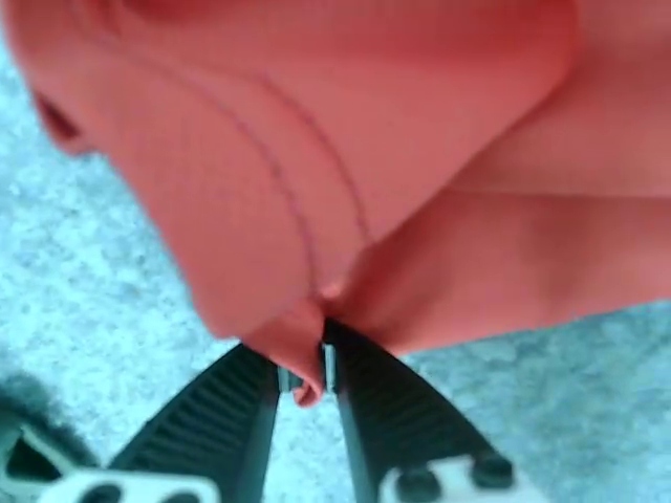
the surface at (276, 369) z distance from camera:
11.4 centimeters
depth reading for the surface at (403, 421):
9.1 centimeters
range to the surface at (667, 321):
13.6 centimeters
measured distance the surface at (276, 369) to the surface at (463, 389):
6.5 centimeters
